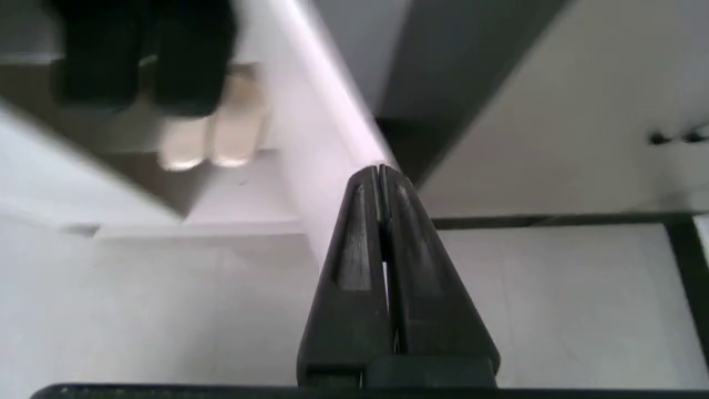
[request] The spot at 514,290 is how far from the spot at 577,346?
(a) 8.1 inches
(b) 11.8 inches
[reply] (a)
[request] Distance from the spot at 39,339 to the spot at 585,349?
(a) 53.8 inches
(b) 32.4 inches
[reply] (a)
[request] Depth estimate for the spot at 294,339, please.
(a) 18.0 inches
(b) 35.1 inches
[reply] (b)
